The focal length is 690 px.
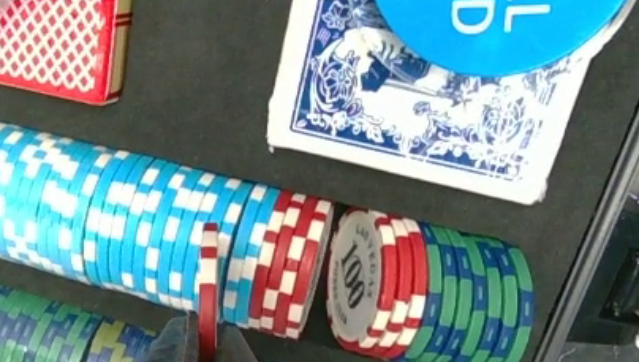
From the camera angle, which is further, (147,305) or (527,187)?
(147,305)

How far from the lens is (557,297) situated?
0.178 m

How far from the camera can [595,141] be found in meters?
0.167

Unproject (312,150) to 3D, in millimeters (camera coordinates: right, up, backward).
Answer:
(-2, 7, -168)

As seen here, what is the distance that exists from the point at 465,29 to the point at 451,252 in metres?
0.056

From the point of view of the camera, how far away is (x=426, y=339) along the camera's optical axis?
16.9 cm

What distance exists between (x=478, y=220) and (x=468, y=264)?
1.2 cm

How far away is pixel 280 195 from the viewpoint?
0.175 metres

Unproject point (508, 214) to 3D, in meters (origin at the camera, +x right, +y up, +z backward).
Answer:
(0.045, -0.008, -0.173)

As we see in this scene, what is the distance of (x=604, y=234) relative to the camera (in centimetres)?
17.2

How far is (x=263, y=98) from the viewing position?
172 mm

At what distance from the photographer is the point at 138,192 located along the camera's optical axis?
0.561 feet

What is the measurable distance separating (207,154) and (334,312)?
5.2 cm

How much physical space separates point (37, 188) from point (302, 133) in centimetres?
7.0

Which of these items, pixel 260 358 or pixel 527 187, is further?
pixel 260 358

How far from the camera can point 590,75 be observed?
16.3cm

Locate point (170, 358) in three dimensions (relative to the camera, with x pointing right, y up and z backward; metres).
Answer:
(-0.024, -0.029, -0.107)

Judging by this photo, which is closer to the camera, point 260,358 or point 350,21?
point 350,21

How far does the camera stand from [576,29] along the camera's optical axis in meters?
0.140

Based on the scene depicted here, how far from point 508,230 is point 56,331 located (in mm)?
127
